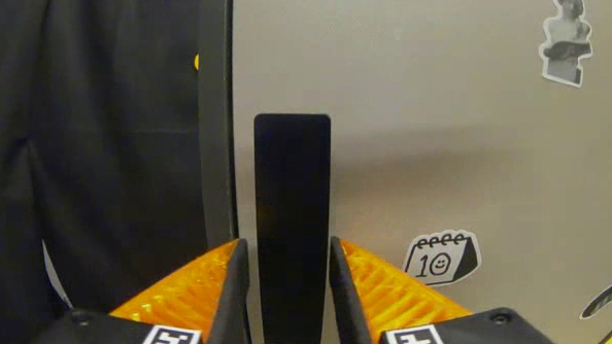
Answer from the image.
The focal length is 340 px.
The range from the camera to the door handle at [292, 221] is 142 mm.
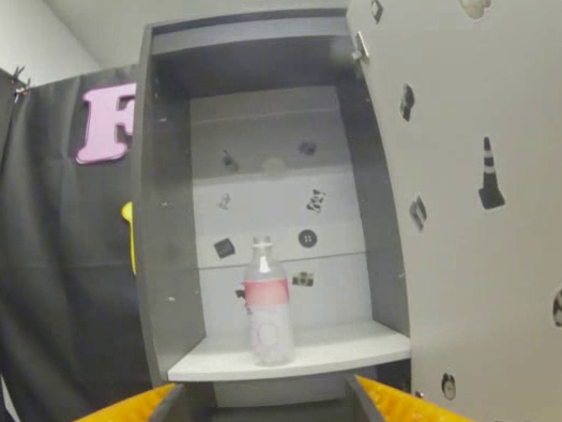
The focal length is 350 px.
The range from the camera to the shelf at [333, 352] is 475 mm.
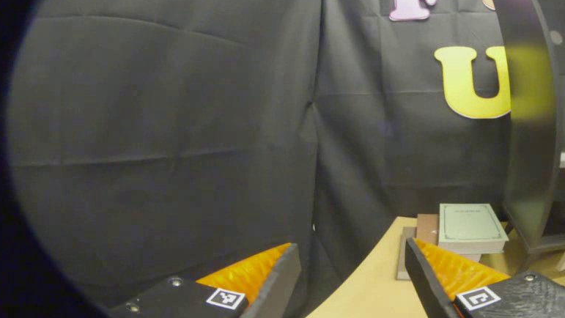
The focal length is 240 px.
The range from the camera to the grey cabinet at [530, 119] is 293 mm.
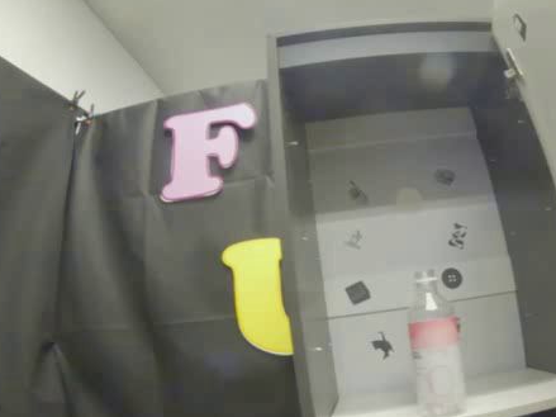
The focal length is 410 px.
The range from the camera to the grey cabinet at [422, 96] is 768 mm.
